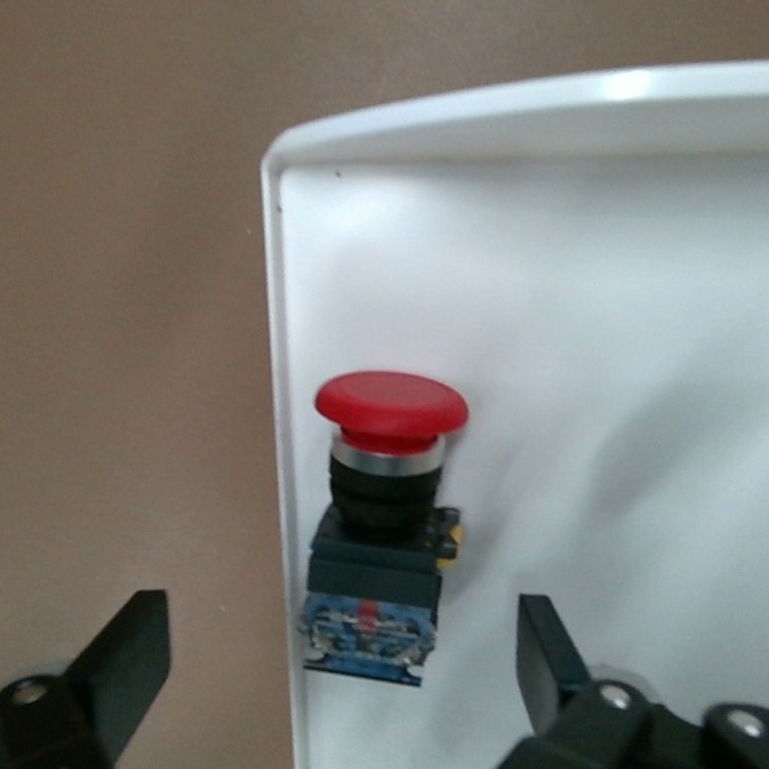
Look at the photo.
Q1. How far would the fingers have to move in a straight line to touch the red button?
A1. Approximately 2.6 in

